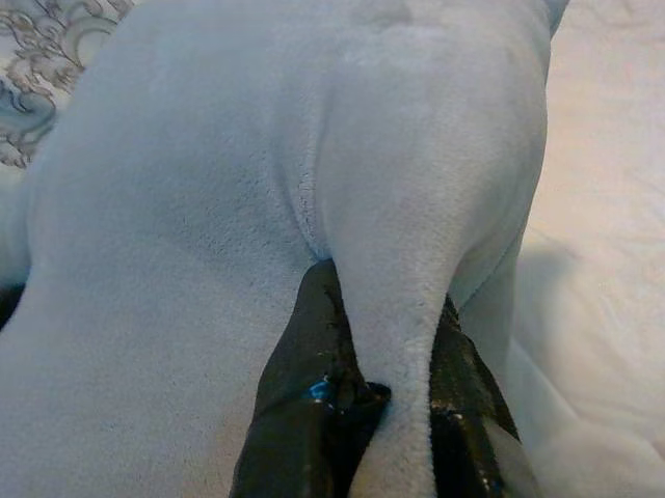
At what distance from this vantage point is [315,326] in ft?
0.213

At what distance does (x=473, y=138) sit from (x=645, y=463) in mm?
290

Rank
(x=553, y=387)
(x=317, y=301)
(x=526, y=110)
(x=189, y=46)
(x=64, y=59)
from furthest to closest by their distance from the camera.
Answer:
(x=64, y=59) → (x=553, y=387) → (x=189, y=46) → (x=526, y=110) → (x=317, y=301)

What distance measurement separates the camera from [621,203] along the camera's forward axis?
40.2 centimetres

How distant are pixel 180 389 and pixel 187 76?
8.3 centimetres

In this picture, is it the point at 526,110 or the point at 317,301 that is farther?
the point at 526,110

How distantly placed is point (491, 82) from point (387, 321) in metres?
0.060

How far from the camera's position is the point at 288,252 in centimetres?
10.2

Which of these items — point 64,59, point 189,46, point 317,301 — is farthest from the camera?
point 64,59

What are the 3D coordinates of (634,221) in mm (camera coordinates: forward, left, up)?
(380, -275, 20)

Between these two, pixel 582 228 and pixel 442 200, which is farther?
pixel 582 228

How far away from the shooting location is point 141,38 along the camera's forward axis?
0.132 meters

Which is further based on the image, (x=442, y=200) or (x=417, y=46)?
(x=417, y=46)

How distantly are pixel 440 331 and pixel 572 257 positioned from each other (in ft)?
1.202

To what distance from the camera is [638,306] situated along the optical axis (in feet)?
1.035

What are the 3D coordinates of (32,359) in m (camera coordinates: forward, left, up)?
(0.105, 0.075, -0.029)

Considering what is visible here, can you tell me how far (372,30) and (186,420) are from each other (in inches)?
3.99

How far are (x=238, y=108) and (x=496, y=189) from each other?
0.222ft

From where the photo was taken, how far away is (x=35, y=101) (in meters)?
0.362

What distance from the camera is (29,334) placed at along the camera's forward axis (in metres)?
0.109

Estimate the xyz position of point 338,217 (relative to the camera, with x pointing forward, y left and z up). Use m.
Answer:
(0.082, -0.001, 0.005)

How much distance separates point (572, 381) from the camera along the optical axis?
0.971 ft

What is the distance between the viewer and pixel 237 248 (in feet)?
0.344
